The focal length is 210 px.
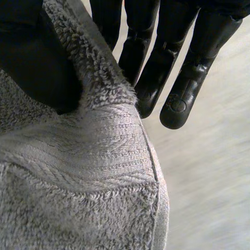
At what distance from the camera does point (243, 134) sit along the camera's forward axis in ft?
1.664

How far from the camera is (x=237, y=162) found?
50.9 cm

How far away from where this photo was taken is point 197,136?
1.647 feet

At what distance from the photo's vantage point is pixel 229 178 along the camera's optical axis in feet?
1.674

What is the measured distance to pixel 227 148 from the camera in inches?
19.96

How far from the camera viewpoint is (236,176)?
511 mm

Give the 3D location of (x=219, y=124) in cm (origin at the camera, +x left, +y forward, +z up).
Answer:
(-22.5, 50.5, 0.1)

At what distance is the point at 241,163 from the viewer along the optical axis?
51.0 centimetres

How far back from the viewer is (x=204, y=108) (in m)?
0.505

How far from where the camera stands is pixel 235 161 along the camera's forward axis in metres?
0.509
